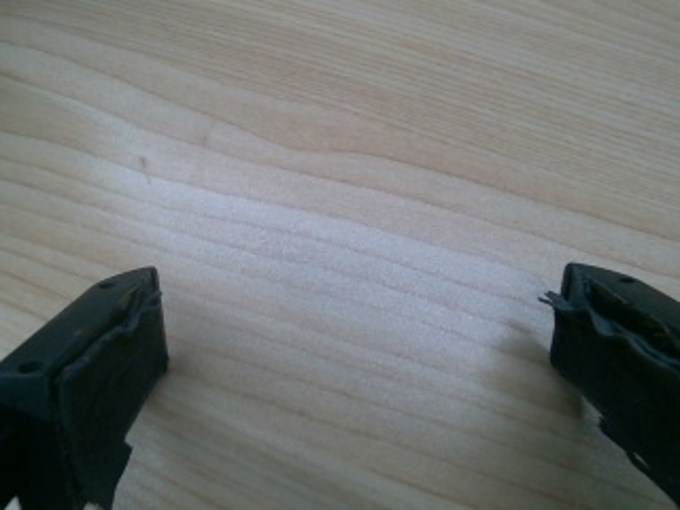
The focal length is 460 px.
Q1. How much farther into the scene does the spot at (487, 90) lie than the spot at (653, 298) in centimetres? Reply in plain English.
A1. by 6.6 centimetres

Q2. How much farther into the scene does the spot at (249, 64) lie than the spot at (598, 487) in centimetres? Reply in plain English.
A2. by 5.1 centimetres

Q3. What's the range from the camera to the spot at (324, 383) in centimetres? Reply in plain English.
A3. Roughly 9.8 centimetres.

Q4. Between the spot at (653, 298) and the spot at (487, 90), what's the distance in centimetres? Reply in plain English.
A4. 8.7 centimetres or so.

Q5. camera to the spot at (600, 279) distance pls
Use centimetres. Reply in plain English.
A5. It's roughly 8.0 centimetres from the lens.

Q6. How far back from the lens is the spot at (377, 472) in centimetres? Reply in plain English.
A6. Its depth is about 9.0 centimetres.

